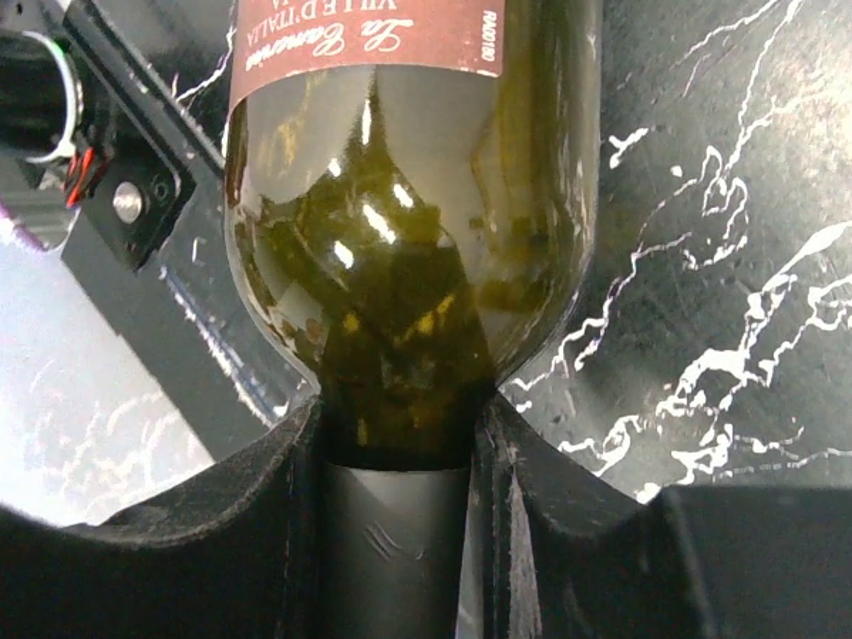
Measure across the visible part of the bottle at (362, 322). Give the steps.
True span ≈ 5.8 cm
Edges: (257, 321), (556, 325)
Span in the image = √((556 - 257)² + (325 - 321)²) = 299 px
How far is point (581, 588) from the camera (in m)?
0.050
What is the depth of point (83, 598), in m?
0.043
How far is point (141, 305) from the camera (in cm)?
34.4
